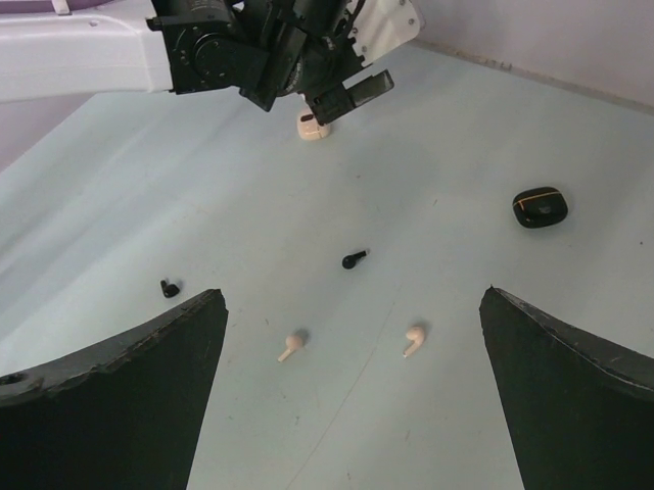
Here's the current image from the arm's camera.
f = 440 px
From where the picture was taken, the spot at 236,40 is about 348 mm away.
The distance from the camera to the spot at 556,154 is 505 mm.
The actual distance between the spot at 283,270 and the spot at 165,26 is close to 275 mm.
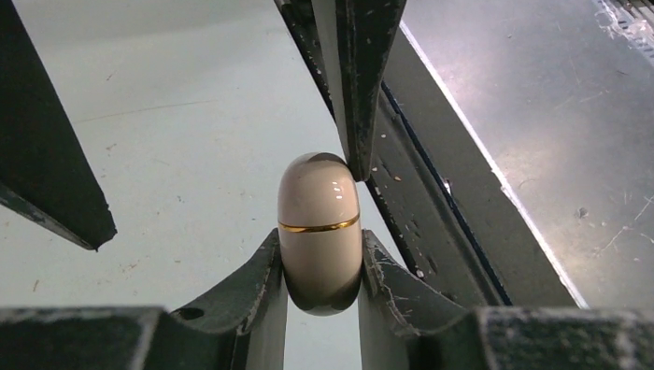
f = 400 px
From where the picture was taken, the spot at 36,149 is about 106 mm away.
The distance from the camera to the spot at 123,86 is 338 mm.
The actual distance between the spot at 245,72 and the spot at 91,120 is close to 135 mm.
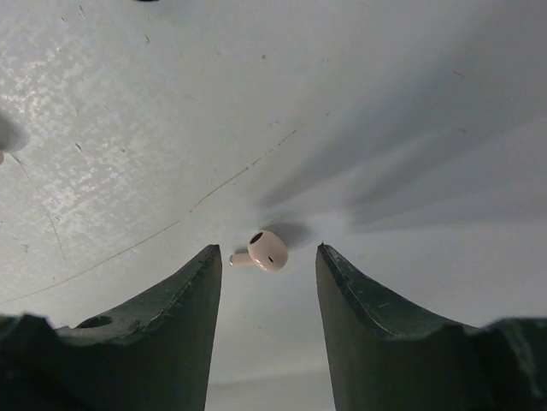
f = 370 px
From where the picture was taken, the spot at 444,277 is about 166 mm away.
The distance from the camera to the spot at 320,358 is 242 mm.
The actual distance between the spot at 83,112 and the spot at 320,358 is close to 200 mm.
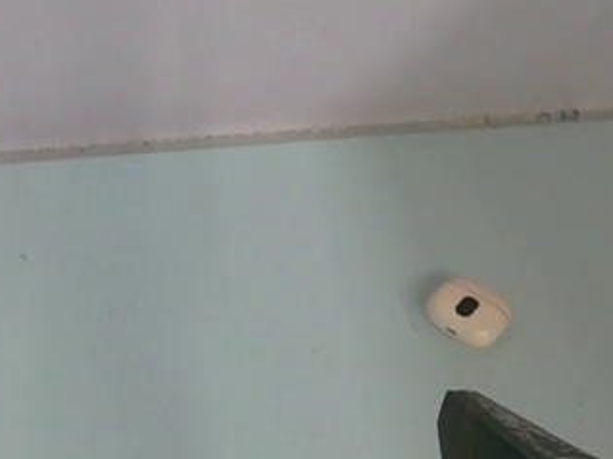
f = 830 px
From where the picture was taken, the spot at 93,267 is about 620 mm away.
The distance from the camera to the spot at 450,185 is 706 mm.
The actual distance between the spot at 608,425 and the spot at 335,216 is close to 253 mm.
